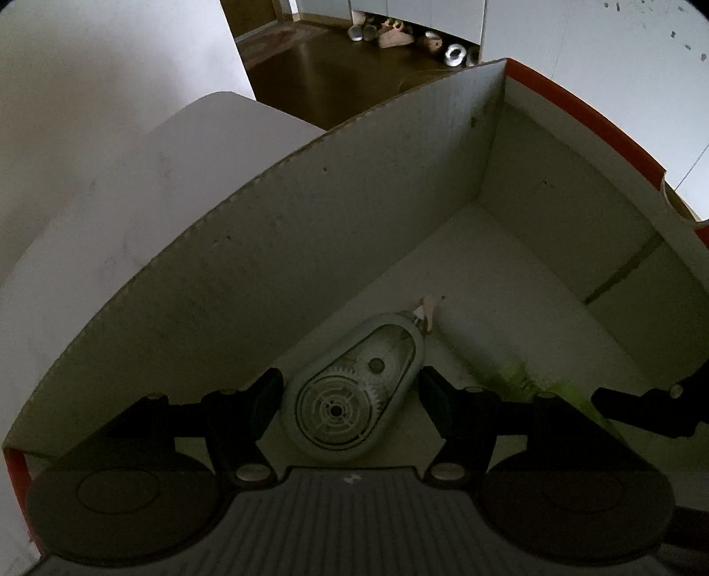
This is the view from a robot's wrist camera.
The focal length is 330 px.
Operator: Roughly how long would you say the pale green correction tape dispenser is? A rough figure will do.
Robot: About 79 mm.
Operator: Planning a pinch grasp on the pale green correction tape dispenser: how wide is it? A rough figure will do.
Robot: 45 mm or so.
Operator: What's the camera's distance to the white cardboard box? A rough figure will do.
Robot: It's about 135 mm away.
